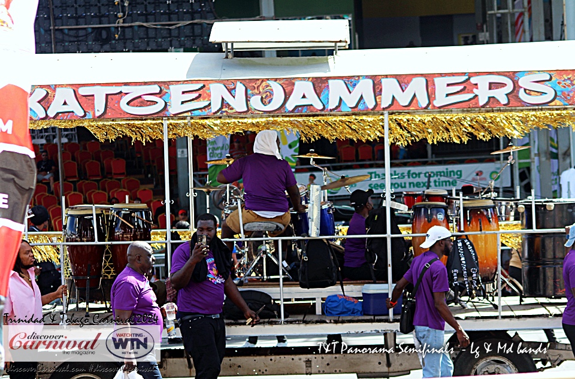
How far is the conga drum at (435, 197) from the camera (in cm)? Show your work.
Opposite edges: (424, 194), (447, 196)
Real span ~ 27.5 cm
Apparent span = sqrt((447 - 424)**2 + (196 - 194)**2) = 23 px
Focal length ~ 1300 px
Distance = focal length * real span / apparent span = 1300 * 27.5 / 23 = 1554.3 cm
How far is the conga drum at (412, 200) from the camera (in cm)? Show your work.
Opposite edges: (402, 199), (423, 199)
Real span ~ 29.2 cm
Apparent span = 423 - 402 = 21 px
Distance = focal length * real span / apparent span = 1300 * 29.2 / 21 = 1807.6 cm
